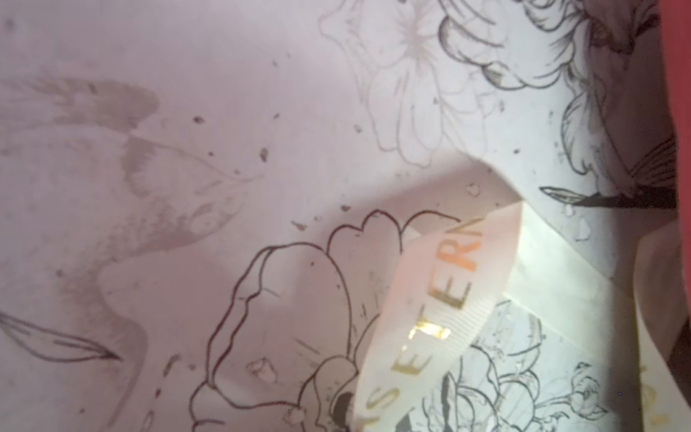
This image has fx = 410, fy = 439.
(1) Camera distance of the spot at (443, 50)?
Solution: Maybe 10.9 cm.
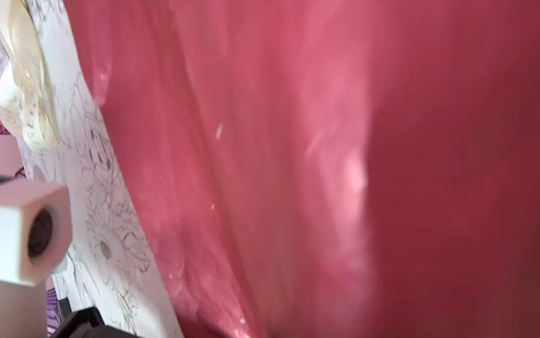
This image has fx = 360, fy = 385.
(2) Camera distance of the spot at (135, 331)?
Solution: Maybe 27.0 cm.
